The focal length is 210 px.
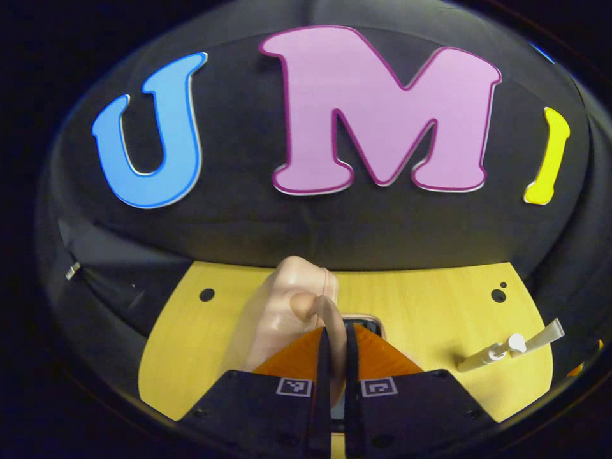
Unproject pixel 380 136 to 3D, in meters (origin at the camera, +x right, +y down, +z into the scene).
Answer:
(0.094, -0.145, 0.239)

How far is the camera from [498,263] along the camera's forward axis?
44.7 centimetres

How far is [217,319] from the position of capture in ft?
1.565

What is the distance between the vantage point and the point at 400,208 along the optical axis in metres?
0.332

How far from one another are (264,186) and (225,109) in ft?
0.501

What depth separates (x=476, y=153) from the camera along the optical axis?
225 millimetres

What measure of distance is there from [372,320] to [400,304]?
12.5 centimetres

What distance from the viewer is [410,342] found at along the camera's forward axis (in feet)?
1.158

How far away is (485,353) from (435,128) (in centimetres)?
43.6

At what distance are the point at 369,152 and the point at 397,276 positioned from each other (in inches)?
16.33

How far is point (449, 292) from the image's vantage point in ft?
1.429

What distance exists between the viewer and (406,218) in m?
0.350

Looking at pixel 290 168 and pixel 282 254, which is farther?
pixel 282 254

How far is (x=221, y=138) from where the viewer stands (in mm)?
258

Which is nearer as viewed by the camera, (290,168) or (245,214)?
(290,168)

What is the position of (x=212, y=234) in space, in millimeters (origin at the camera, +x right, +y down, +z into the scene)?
(-215, 13, 439)
